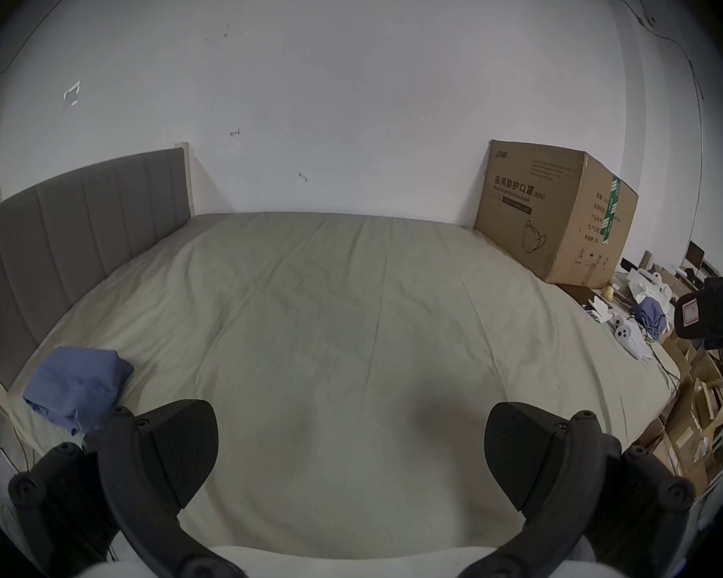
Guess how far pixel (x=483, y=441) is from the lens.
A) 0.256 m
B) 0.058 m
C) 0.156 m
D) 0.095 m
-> A
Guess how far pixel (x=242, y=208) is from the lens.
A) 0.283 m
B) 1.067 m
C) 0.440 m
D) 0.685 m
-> B
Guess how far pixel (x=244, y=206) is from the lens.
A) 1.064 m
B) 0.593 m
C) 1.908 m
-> A
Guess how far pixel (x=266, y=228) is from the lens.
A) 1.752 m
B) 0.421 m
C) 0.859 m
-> C
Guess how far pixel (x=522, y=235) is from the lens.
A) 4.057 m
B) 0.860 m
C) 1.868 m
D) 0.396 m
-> B
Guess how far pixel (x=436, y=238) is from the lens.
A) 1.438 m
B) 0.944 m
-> B
